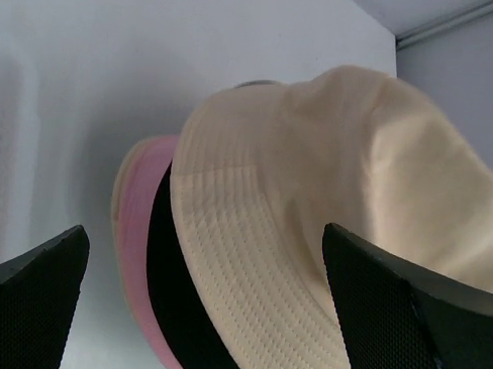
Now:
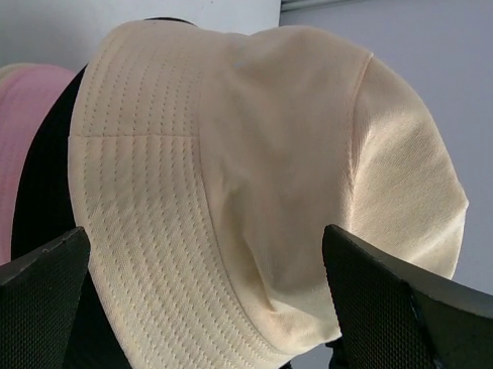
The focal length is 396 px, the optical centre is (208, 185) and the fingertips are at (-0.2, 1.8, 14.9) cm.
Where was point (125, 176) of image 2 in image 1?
[210, 199]
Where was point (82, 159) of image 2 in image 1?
[179, 191]
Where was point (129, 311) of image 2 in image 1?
[219, 299]
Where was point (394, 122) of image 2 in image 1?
[405, 125]
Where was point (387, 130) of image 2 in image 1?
[401, 134]
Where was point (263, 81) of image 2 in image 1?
[311, 114]
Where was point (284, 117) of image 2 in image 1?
[327, 139]
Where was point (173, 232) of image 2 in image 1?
[248, 237]
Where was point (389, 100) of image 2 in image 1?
[399, 109]
